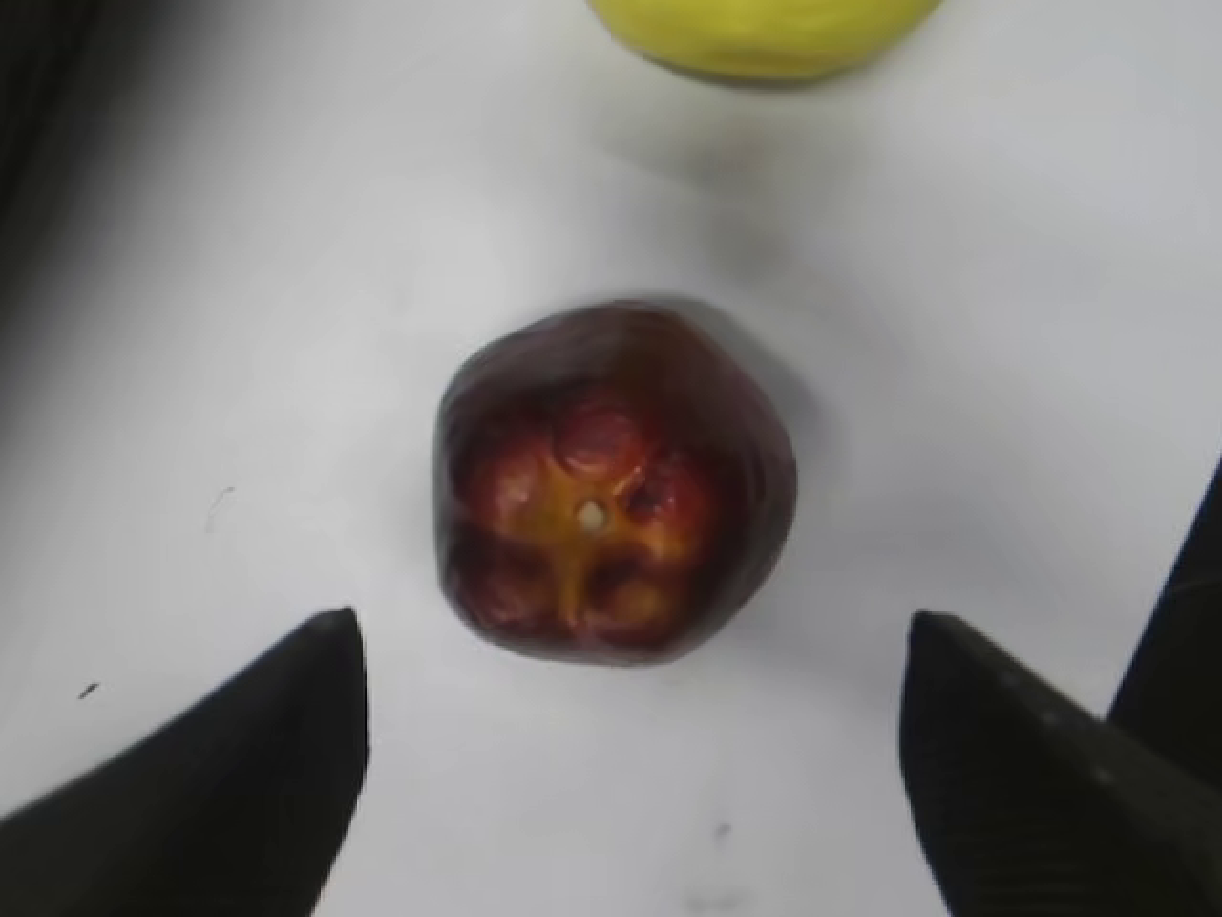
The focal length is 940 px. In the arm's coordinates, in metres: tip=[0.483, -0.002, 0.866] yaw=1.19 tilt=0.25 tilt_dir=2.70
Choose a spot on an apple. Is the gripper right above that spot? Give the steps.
Apple: pixel (610, 478)
Going straight down, the gripper lands at: (625, 623)
Gap right in the picture ≈ -0.002 m
Gap up in the picture ≈ 0.022 m
Picture right, in the arm's axes = (cos(yaw), sin(yaw)) = (cos(1.19), sin(1.19)) = (0.372, 0.928)
Picture up, in the arm's axes = (-sin(yaw), cos(yaw)) = (-0.928, 0.372)
Move = gap right × picture right + gap up × picture up = -0.002 × (0.372, 0.928) + 0.022 × (-0.928, 0.372) = (-0.021, 0.006) m
Goal = tip + move = (0.483, -0.002) + (-0.021, 0.006) = (0.462, 0.004) m
Distance to move = √((-0.021)² + 0.006²) = 0.022 m
Lined up (within 0.02 m)? 0.022 ≥ 0.02, so no
